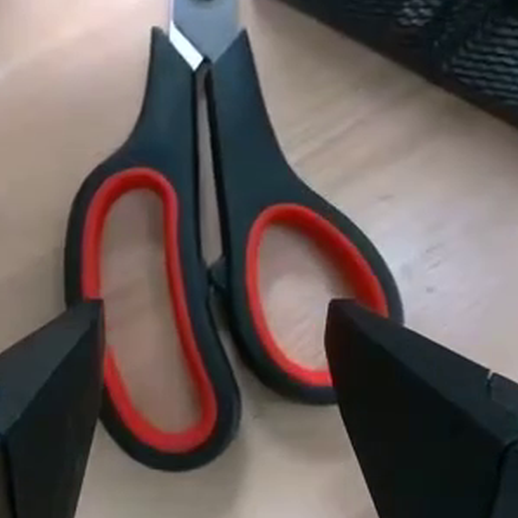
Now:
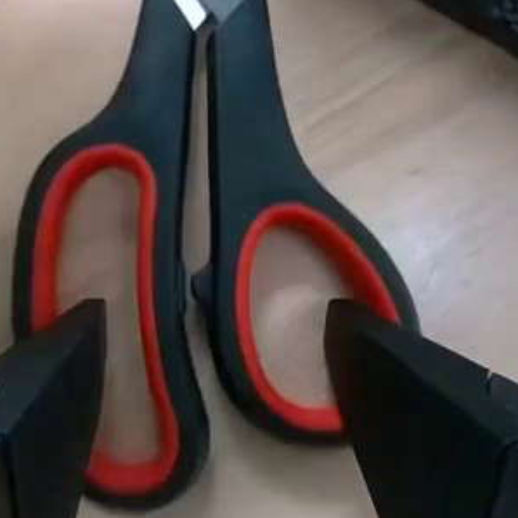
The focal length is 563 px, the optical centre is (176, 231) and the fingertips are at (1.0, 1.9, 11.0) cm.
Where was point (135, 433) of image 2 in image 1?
[178, 403]
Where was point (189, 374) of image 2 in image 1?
[220, 350]
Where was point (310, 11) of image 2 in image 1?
[296, 65]
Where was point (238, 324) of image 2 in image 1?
[252, 310]
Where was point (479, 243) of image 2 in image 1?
[439, 257]
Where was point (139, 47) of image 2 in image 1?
[151, 90]
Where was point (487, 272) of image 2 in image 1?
[450, 279]
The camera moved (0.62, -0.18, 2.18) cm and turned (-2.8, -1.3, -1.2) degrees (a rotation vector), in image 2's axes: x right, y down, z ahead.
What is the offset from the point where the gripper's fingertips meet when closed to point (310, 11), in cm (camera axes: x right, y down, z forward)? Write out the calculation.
Match in image 1: (296, 65)
Lens distortion: small, but there's too little parallax to triangulate reliably
Depth by eye ≈ 12.0 cm
Right of the camera = (x − centre x) × depth / focal length = (310 − 176) × 12.0 / 563 = 2.9 cm
Down from the camera = (y − centre y) × depth / focal length = (11 − 231) × 12.0 / 563 = -4.7 cm
Offset = (right, down, depth) − fingertips = (2.9, -4.7, 12.0) − (1.0, 1.9, 11.0) = (1.9, -6.6, 1.0) cm
Between the fingers? no
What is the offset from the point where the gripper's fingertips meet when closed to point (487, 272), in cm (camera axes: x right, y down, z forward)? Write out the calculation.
Match in image 1: (450, 279)
Lens distortion: small
Without the rotation = (450, 279) rotated by (2.8, 1.3, 1.2) degrees = (464, 258)
Shift in x = 464 − 487 = -23 px
Pixels from centre = 464 − 176 = 288 px
Depth = (focal length × move right − pixels from centre × move ahead) / shift = (563 × 0.62 − 288 × 2.18) / (-23) = (349.06 − 627.84) / (-23) = -278.78 / (-23) = 12.1 cm
Right of the camera = (x − centre x) × depth / focal length = (487 − 176) × 12.1 / 563 = 6.7 cm
Down from the camera = (y − centre y) × depth / focal length = (272 − 231) × 12.1 / 563 = 0.9 cm
Offset = (right, down, depth) − fingertips = (6.7, 0.9, 12.1) − (1.0, 1.9, 11.0) = (5.7, -1.0, 1.1) cm
Between the fingers? no
